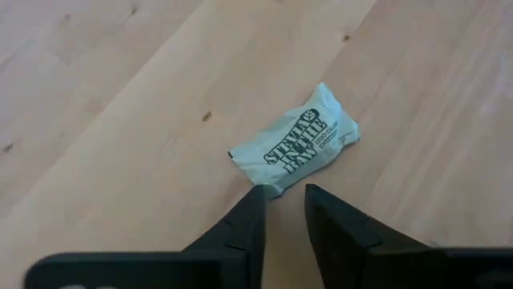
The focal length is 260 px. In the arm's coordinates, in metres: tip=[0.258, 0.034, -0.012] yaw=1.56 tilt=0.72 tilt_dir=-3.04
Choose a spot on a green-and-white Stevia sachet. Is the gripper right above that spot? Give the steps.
Green-and-white Stevia sachet: at (300, 144)
Spot straight below the gripper: (282, 193)
Offset right in the picture ≈ 0.008 m
Offset up in the picture ≈ 0.021 m
Picture right, in the arm's axes = (cos(yaw), sin(yaw)) = (cos(1.56), sin(1.56)) = (0.011, 1.000)
Picture up, in the arm's axes = (-sin(yaw), cos(yaw)) = (-1.000, 0.011)
Move = offset right × picture right + offset up × picture up = 0.008 × (0.011, 1.000) + 0.021 × (-1.000, 0.011) = (-0.021, 0.008) m
New position = tip + move = (0.258, 0.034) + (-0.021, 0.008) = (0.237, 0.042) m
Length of the move = √((-0.021)² + 0.008²) = 0.022 m
Lined up (within 0.02 m)? 0.022 ≥ 0.02, so no
